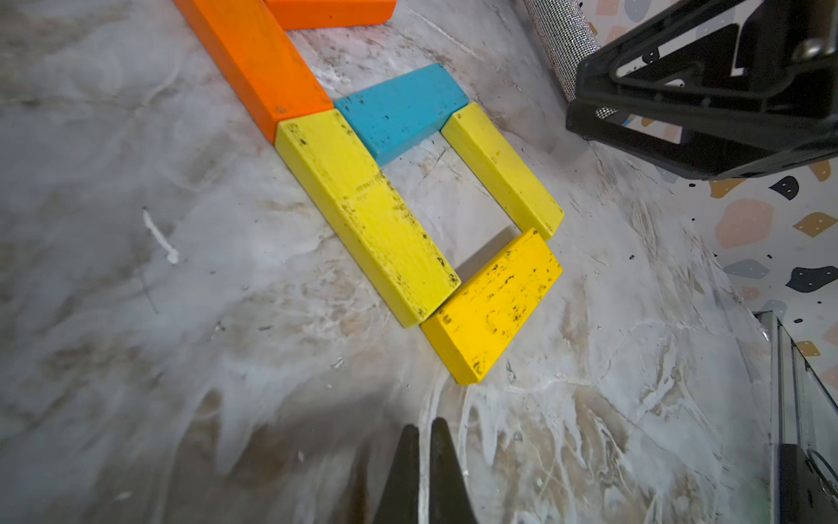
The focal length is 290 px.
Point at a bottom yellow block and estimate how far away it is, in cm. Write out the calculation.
Pixel: (492, 304)
Opposite edges: (471, 278), (519, 330)
Apparent span = √((519 - 471)² + (330 - 278)²) = 71 px
Real span ≈ 3.1 cm
Distance from the camera = focal length · real span / apparent span = 290 · 3.1 / 71 = 12.7 cm
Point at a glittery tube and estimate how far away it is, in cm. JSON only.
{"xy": [562, 40], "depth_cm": 28.6}
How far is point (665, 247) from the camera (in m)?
0.30
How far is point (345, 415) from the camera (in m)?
0.10
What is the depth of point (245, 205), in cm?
10.7
